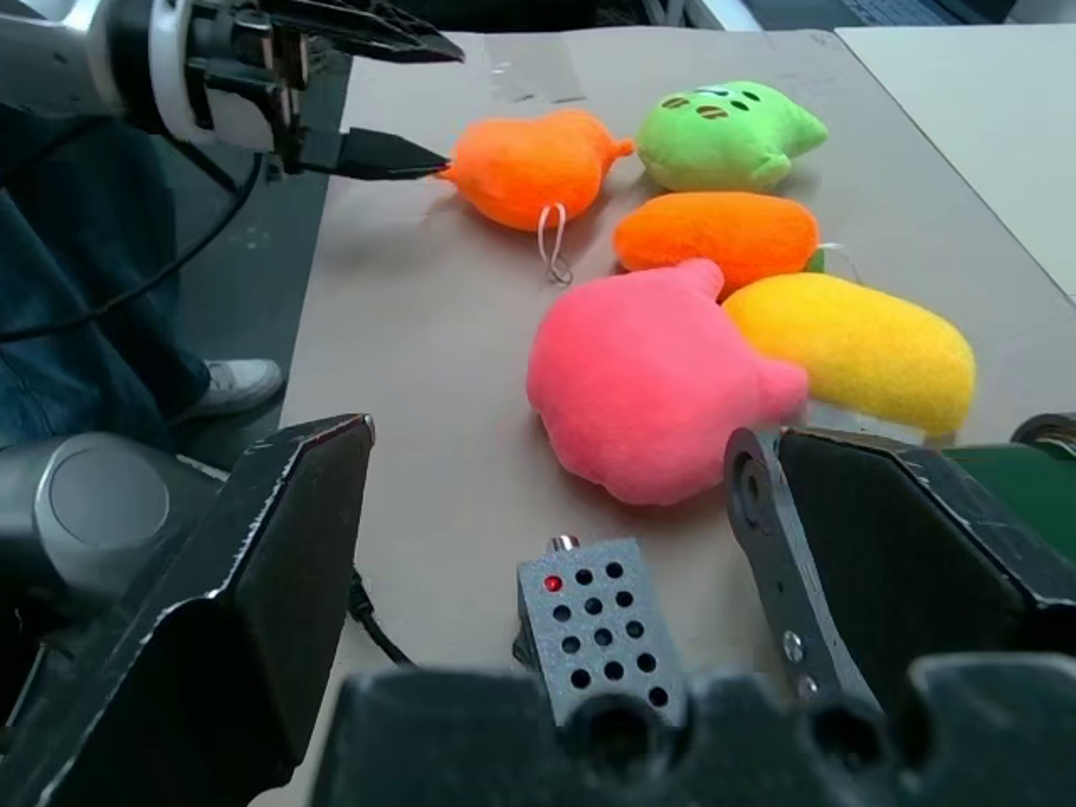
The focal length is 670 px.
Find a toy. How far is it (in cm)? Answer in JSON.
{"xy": [644, 379], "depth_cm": 23.4}
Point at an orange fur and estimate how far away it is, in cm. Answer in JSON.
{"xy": [513, 167], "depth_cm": 34.2}
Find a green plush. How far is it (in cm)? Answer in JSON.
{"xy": [733, 135], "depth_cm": 35.2}
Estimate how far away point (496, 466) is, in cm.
26.7
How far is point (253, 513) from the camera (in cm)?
6.4
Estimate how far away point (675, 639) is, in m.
0.224
